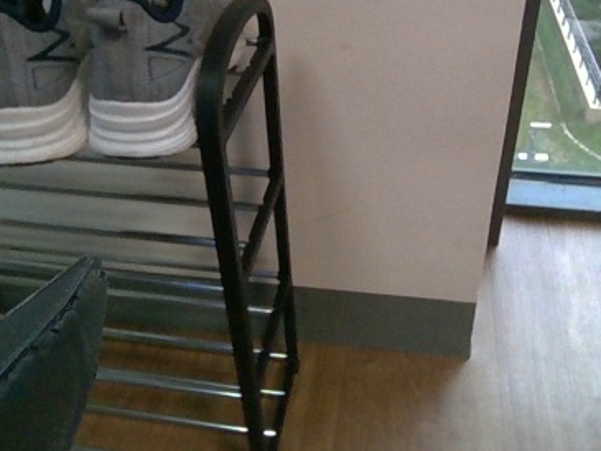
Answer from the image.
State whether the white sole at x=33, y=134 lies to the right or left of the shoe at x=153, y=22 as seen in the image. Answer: left
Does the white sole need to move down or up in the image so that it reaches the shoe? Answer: up
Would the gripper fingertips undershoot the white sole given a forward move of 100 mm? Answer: Yes.
